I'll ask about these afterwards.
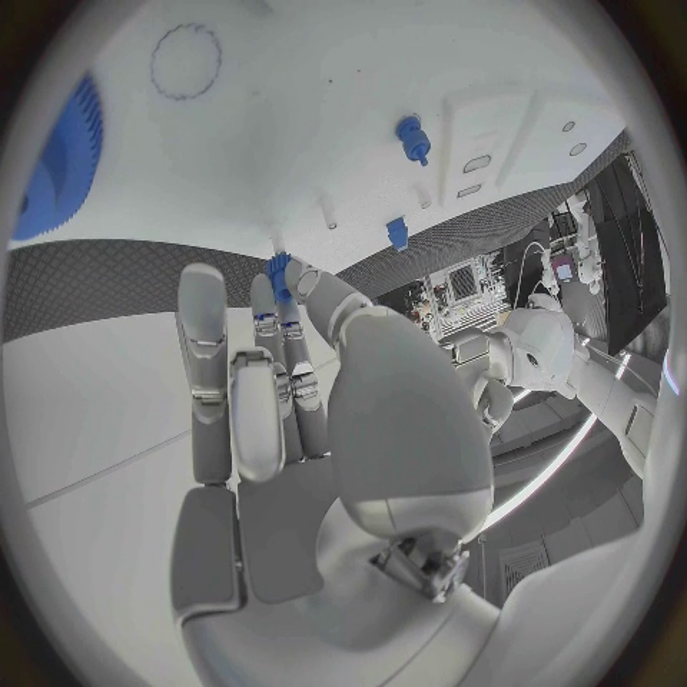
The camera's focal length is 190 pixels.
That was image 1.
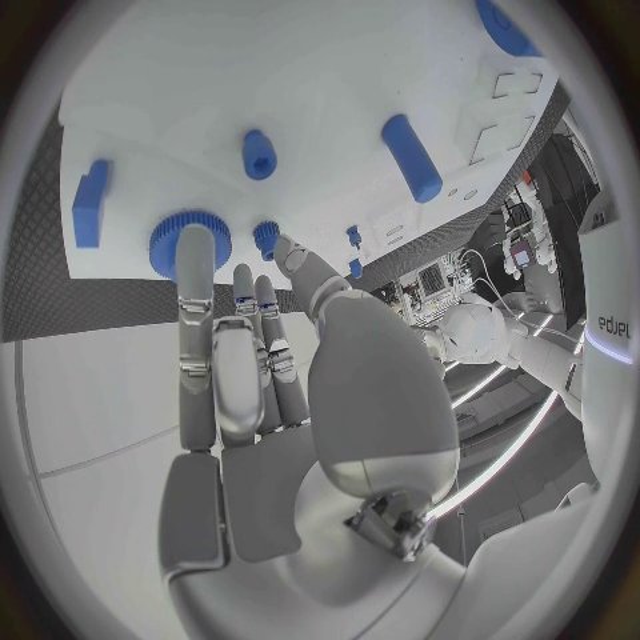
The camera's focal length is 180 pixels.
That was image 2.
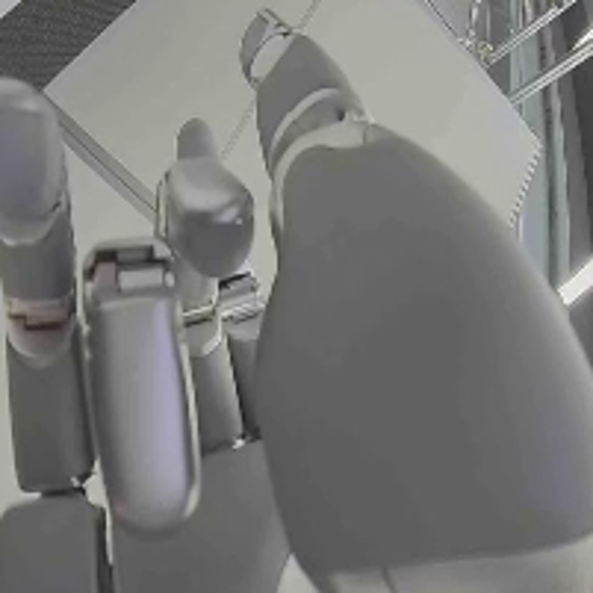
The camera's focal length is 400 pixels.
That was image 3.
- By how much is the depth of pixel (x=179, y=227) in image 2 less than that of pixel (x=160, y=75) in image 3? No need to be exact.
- 36 inches.
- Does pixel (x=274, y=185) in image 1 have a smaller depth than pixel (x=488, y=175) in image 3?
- Yes.
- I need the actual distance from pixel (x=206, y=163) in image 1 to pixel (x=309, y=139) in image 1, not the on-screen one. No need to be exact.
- About 2 inches.
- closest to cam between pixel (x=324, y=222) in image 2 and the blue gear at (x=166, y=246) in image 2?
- The blue gear at (x=166, y=246) in image 2.
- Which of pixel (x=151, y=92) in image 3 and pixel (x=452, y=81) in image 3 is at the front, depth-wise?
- Pixel (x=151, y=92) in image 3.
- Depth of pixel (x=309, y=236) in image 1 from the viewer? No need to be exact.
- About 7 inches.
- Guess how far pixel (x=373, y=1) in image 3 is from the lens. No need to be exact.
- About 45 inches.
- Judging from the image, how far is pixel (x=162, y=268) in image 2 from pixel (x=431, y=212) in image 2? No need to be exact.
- About 12 inches.
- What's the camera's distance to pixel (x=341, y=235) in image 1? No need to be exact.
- About 7 inches.
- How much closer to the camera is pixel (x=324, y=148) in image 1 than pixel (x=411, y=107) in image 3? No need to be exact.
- 47 inches.
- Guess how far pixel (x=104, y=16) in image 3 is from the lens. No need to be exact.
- About 14 inches.
